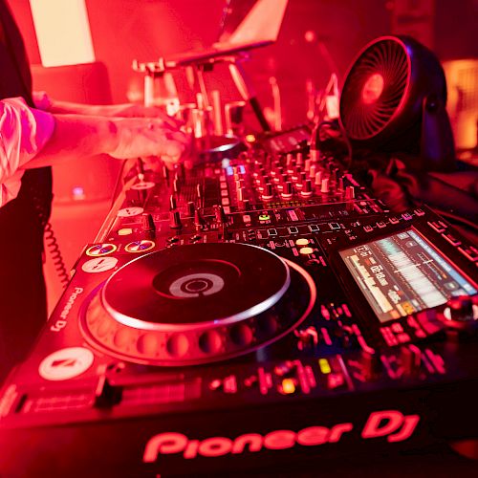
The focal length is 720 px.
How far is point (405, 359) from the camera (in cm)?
65.3
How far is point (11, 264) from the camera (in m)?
1.206
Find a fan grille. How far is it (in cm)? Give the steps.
Pixel: (373, 92)
Edge pixels: (353, 139), (395, 39)
Span in the image = sqrt((395 - 353)**2 + (139 - 39)**2) = 108 px
Actual span ~ 17.0 cm
Depth = focal length * actual span / span in the image = 720 * 17.0 / 108 = 113.3 cm
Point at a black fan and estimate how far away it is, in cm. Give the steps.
Pixel: (399, 101)
Edge pixels: (366, 46), (436, 169)
Span in the image = sqrt((436 - 366)**2 + (169 - 46)**2) = 142 px
Actual span ~ 21.3 cm
Depth = focal length * actual span / span in the image = 720 * 21.3 / 142 = 108.0 cm
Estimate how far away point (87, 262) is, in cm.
83.0
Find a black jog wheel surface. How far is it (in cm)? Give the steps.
Pixel: (197, 304)
Edge pixels: (80, 321), (314, 287)
Span in the image = sqrt((314 - 80)**2 + (321 - 287)**2) = 236 px
Actual span ~ 23.2 cm
Depth = focal length * actual span / span in the image = 720 * 23.2 / 236 = 70.8 cm
